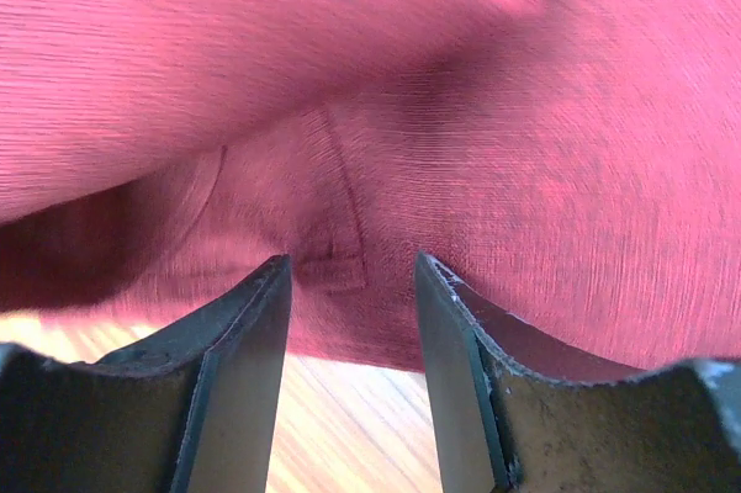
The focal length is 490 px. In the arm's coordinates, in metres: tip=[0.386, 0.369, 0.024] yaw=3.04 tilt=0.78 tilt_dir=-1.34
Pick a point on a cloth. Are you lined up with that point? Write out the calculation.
Cloth: at (202, 89)
Spot straight below the gripper: (353, 264)
Offset right in the picture ≈ -0.021 m
Offset up in the picture ≈ 0.050 m
Picture right, in the arm's axes = (cos(yaw), sin(yaw)) = (cos(3.04), sin(3.04)) = (-0.995, 0.101)
Picture up, in the arm's axes = (-sin(yaw), cos(yaw)) = (-0.101, -0.995)
Move = offset right × picture right + offset up × picture up = -0.021 × (-0.995, 0.101) + 0.050 × (-0.101, -0.995) = (0.016, -0.052) m
New position = tip + move = (0.386, 0.369) + (0.016, -0.052) = (0.402, 0.317) m
Distance to move = √(0.016² + (-0.052)²) = 0.054 m
Lined up (within 0.02 m)? 0.054 ≥ 0.02, so no
